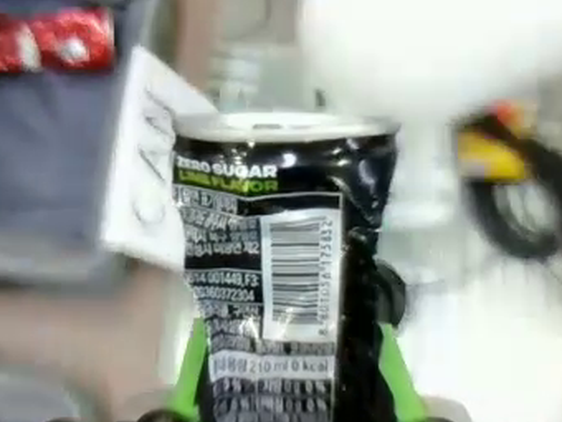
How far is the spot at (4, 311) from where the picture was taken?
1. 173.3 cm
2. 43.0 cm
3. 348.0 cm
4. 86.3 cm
2. 43.0 cm
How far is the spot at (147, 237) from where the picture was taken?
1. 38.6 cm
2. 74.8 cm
1. 38.6 cm
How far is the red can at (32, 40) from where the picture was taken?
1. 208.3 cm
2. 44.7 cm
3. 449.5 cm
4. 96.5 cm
2. 44.7 cm
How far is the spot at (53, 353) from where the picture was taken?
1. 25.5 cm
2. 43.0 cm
2. 43.0 cm
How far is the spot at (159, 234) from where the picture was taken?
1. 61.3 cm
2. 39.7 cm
2. 39.7 cm
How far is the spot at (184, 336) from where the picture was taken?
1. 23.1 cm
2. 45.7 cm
2. 45.7 cm
